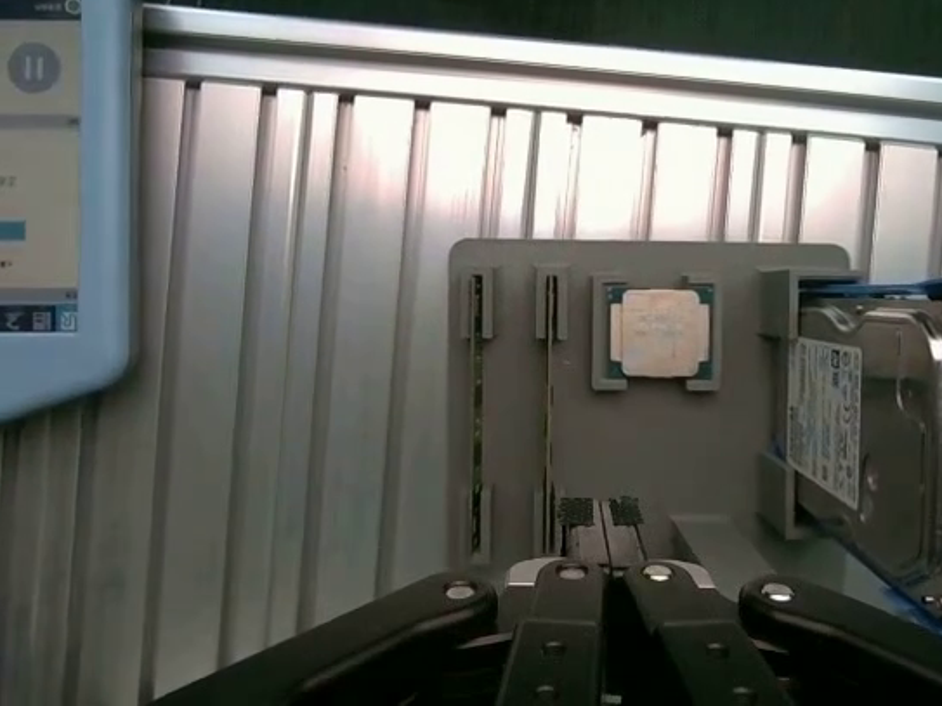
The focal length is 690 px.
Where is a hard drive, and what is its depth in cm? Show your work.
Pixel: (902, 470)
Edge pixels: (895, 587), (902, 301)
Span in pixels = √((902 - 895)² + (587 - 301)²) = 286 px
Physical span ≈ 9.8 cm
Distance from the camera = focal length × physical span / span in pixels = 690 × 9.8 / 286 = 23.6 cm
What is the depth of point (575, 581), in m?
0.103
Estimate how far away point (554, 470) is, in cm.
34.8
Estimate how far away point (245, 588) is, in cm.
35.3
